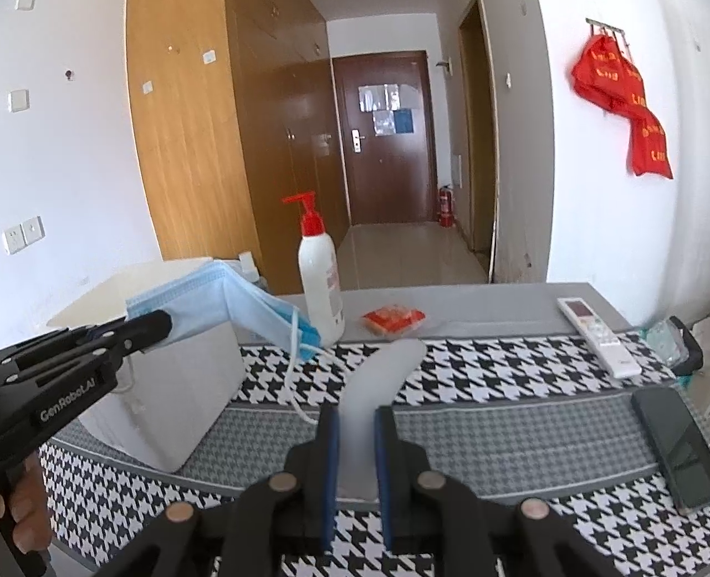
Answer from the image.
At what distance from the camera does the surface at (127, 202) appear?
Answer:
It's 1316 millimeters away.
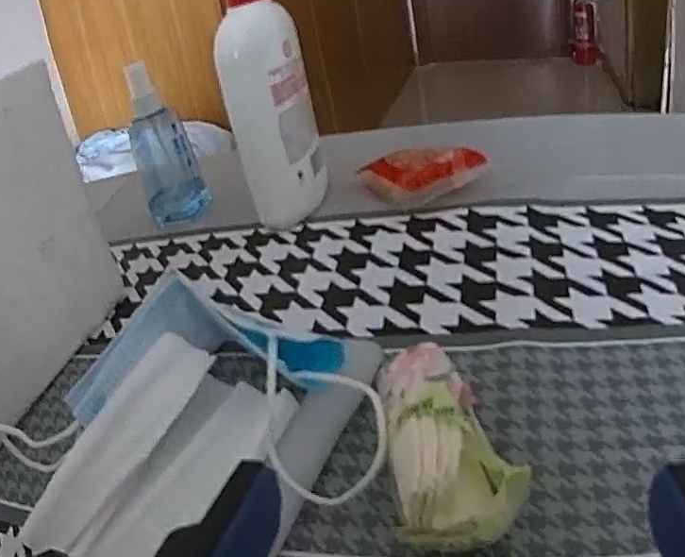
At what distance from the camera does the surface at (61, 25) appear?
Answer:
It's 1430 millimeters away.
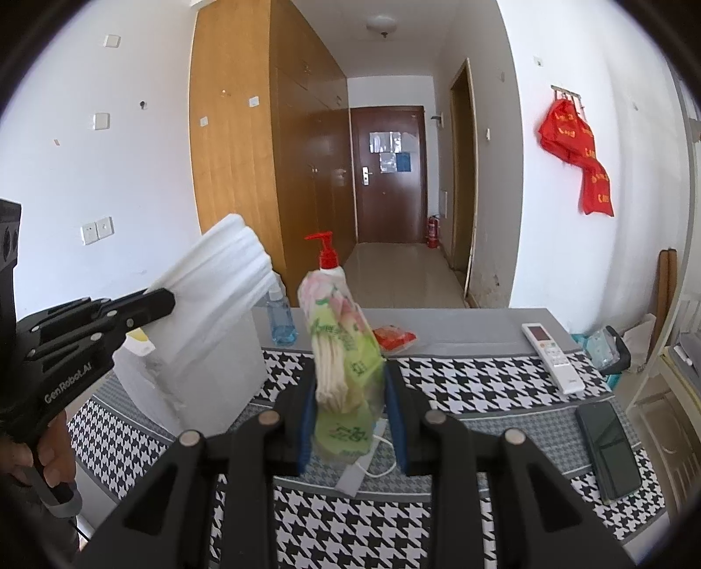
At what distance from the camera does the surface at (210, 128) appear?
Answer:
It's 1200 millimeters away.
